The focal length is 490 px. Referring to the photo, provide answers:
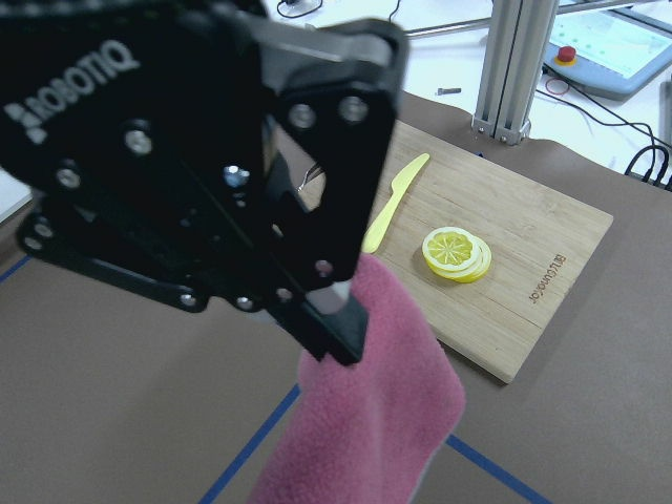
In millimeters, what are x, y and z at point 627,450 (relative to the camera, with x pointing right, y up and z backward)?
(255, -177, -425)

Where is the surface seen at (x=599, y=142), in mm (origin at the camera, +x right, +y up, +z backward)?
(420, 174, -778)

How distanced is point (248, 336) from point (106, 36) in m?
0.460

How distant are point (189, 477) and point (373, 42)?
1.497 feet

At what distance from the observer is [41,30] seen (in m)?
0.093

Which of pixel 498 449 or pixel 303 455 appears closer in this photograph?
pixel 303 455

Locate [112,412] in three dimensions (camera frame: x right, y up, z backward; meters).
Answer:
(-0.230, -0.166, -0.496)

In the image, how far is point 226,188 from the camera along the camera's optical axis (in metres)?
0.117

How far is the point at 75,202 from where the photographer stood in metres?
0.124

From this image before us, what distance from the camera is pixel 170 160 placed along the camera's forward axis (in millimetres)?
112

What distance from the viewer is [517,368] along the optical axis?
0.465 metres

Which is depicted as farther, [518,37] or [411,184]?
[411,184]

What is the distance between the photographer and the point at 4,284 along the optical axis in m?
0.609

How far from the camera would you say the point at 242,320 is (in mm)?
542

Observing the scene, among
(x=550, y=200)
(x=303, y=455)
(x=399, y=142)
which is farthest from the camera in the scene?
(x=399, y=142)

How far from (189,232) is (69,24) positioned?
0.054 meters

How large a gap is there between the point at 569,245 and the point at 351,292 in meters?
0.430

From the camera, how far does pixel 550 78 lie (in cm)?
88.6

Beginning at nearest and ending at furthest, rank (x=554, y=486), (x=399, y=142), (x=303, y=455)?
(x=303, y=455), (x=554, y=486), (x=399, y=142)

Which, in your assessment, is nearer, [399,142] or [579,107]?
[399,142]

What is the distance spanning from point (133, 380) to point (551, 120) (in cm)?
74.4

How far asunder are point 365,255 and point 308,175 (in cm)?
46.9

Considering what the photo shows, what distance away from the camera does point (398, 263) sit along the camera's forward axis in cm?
54.7
